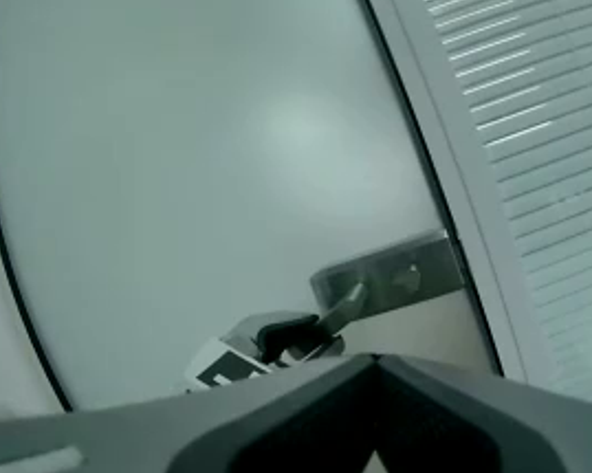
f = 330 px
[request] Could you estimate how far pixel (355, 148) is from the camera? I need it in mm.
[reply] Estimated at 362 millimetres.
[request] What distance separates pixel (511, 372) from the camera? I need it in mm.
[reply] 321 millimetres or so.
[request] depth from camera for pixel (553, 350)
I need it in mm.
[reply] About 312 millimetres.
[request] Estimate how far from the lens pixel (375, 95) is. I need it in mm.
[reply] It's 342 millimetres away.
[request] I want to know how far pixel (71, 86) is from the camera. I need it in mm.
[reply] 504 millimetres, roughly.
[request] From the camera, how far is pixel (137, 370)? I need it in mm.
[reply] Depth: 557 millimetres.
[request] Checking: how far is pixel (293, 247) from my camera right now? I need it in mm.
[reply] The camera is 411 millimetres from pixel (293, 247).
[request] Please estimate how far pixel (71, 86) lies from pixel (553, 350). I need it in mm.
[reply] Roughly 809 millimetres in a straight line.
